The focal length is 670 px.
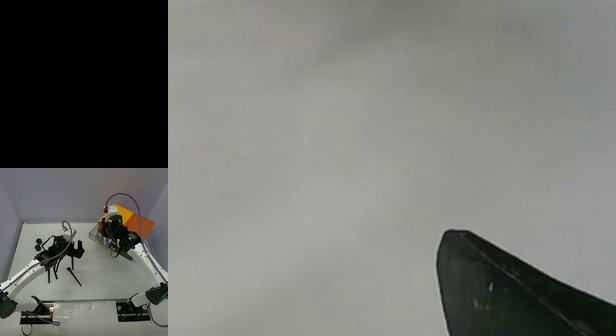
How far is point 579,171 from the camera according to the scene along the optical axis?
484mm

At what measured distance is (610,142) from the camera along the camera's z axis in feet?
1.642

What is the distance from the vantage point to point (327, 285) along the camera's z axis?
0.393 metres

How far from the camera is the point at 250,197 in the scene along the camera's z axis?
38.6 centimetres

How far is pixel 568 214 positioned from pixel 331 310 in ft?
0.590

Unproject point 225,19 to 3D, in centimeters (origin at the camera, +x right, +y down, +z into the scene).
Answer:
(-10.4, -9.3, 40.5)

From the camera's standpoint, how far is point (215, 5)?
40.5 centimetres

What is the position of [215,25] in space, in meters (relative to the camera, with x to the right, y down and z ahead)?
(-0.109, -0.089, 0.402)

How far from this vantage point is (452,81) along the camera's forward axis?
1.511ft

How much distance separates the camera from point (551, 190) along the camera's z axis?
472 millimetres

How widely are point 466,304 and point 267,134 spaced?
0.282 meters

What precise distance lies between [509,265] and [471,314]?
0.016 metres

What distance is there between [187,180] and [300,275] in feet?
0.283

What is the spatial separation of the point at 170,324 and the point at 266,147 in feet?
0.386

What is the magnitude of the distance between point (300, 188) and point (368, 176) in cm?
4.5

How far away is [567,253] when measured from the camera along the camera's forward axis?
46.5cm

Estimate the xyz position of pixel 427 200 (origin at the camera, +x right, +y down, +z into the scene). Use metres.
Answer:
(0.020, 0.020, 0.432)

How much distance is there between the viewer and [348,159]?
41.7cm
